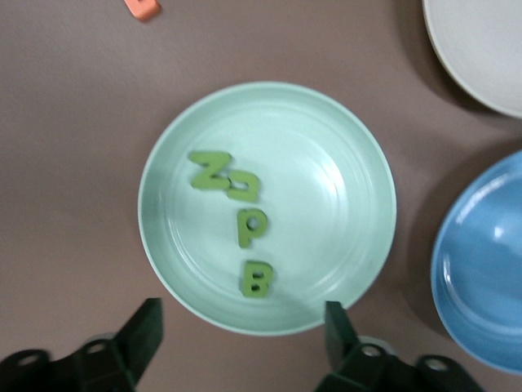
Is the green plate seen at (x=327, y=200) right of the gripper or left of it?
Right!

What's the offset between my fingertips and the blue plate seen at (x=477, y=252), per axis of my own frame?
0.190 metres to the right, 0.009 metres up and 0.101 metres forward to reach the blue plate seen at (x=477, y=252).

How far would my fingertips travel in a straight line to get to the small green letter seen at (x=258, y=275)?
My estimate: 0.103 metres.

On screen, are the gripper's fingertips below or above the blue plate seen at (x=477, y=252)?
In the photo, the gripper's fingertips are below the blue plate seen at (x=477, y=252).

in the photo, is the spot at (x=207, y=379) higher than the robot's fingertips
No.

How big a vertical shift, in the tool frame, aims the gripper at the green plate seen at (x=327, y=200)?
Looks like 0.053 metres up.

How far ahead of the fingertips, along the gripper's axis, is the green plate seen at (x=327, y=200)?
Still 0.098 metres.

